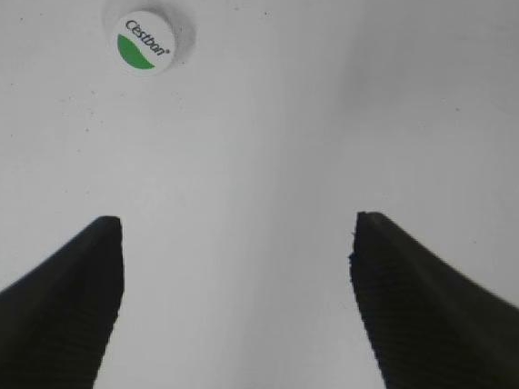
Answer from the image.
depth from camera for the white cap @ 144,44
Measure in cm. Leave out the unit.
20.8
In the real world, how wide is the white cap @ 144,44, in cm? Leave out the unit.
3.0
